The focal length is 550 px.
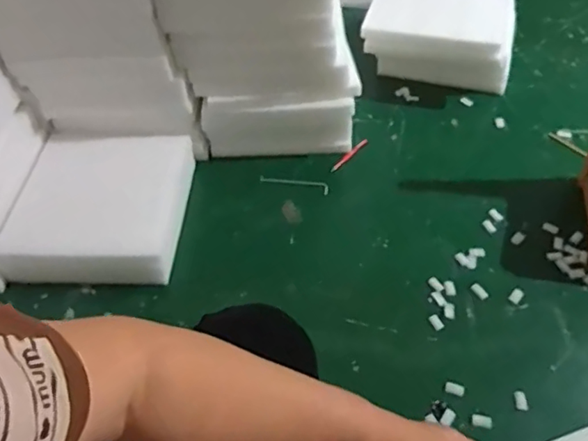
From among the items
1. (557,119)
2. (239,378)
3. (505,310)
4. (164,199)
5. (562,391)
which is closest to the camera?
(239,378)

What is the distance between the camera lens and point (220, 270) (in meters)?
1.111

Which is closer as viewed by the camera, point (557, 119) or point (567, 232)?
point (567, 232)

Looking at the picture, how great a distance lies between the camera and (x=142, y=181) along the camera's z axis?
1.186m

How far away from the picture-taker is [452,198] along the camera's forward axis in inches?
47.99

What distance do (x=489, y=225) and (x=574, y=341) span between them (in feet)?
0.920

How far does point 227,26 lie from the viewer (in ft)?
3.435

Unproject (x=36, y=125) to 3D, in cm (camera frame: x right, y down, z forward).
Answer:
(-57.5, -21.4, 120.6)

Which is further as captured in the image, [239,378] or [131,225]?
[131,225]

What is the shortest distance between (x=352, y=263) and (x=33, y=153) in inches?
28.39

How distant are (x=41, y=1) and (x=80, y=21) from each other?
73 millimetres

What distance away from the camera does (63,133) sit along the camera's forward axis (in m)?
1.235

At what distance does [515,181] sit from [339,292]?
0.503 meters

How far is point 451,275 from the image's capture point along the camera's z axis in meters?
1.083

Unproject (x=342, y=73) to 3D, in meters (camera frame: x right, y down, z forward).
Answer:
(0.102, -0.316, 1.146)

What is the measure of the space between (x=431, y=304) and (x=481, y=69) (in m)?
0.644

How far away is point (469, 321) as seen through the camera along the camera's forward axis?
3.379ft

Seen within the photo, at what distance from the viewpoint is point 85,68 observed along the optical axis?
110.8cm

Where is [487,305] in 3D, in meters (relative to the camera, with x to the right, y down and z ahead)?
(0.367, 0.159, 1.047)

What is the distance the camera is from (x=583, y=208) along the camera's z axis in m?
1.194

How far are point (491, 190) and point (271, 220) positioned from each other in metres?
0.499

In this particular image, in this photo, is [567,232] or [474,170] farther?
[474,170]

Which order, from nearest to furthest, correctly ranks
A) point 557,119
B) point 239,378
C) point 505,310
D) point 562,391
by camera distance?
1. point 239,378
2. point 562,391
3. point 505,310
4. point 557,119
